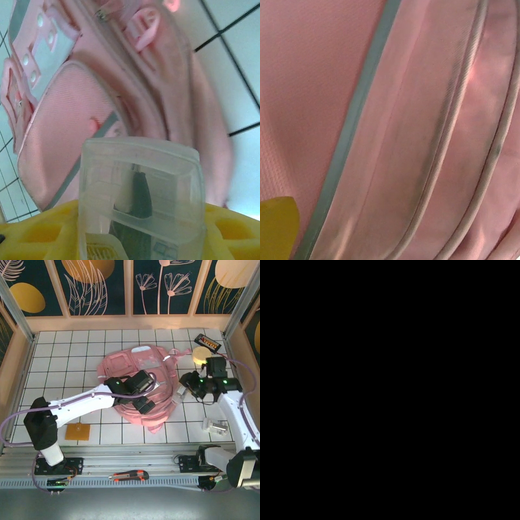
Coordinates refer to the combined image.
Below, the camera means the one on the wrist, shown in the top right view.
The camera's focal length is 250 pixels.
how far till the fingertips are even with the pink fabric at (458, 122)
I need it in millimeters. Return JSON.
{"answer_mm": 53}
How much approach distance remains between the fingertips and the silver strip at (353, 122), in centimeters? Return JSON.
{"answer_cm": 5.8}
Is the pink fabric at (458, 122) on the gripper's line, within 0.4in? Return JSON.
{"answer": false}
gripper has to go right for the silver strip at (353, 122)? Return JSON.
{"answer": false}
